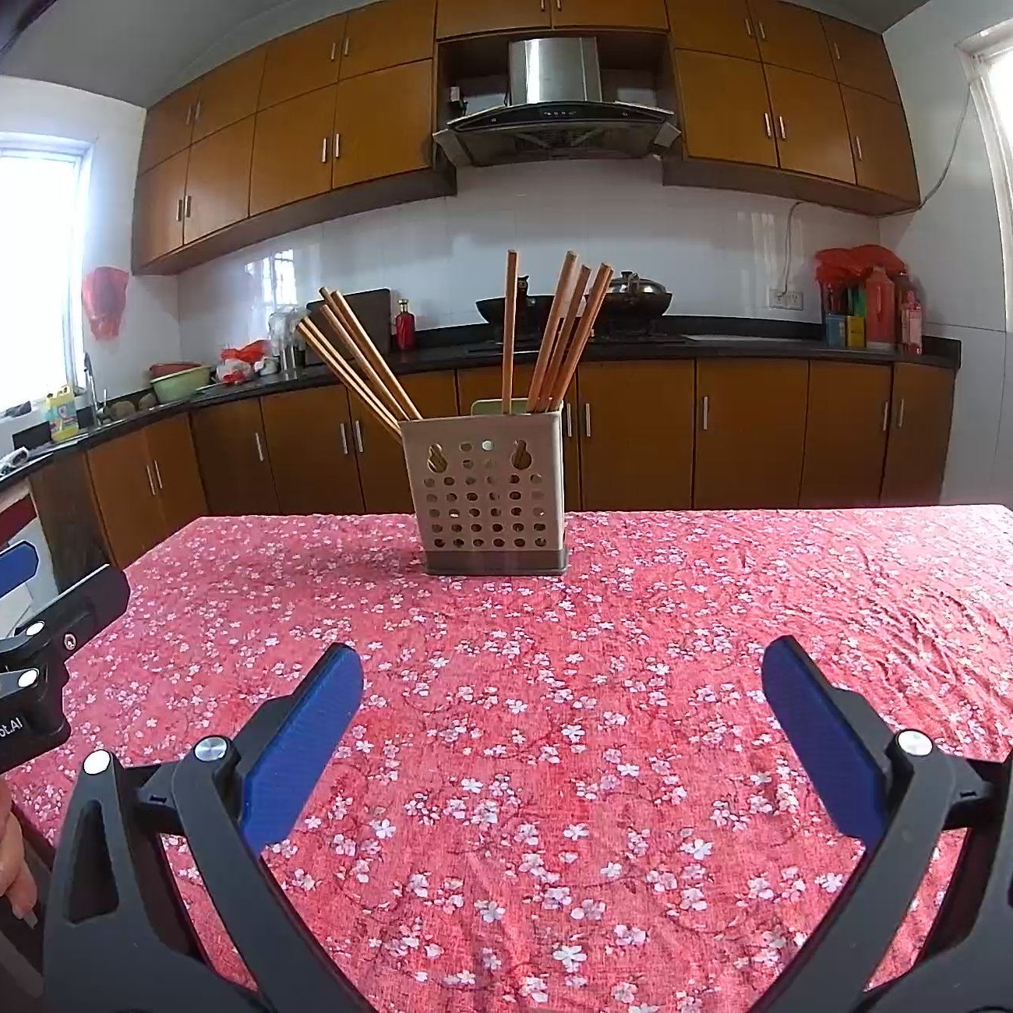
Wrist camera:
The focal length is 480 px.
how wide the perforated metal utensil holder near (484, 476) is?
13.1 cm
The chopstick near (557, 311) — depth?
30.3 cm
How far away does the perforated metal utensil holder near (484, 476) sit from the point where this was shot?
39.1 cm
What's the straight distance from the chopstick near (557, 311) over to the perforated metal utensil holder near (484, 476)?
15.0 cm
